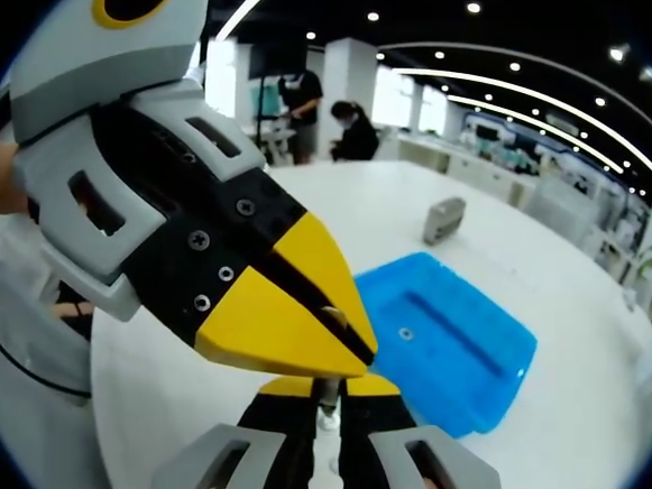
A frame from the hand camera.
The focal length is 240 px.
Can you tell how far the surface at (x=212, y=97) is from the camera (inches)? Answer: Roughly 110.7 in.
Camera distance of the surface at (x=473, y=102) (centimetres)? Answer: Roughly 413.5 cm.
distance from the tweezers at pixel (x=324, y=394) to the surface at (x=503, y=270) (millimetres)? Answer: Roughly 398 mm.
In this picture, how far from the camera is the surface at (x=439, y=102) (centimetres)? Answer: Roughly 456.7 cm.
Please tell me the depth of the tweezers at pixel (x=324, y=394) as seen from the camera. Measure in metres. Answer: Roughly 0.084 m.
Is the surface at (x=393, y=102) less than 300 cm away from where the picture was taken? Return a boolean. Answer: False
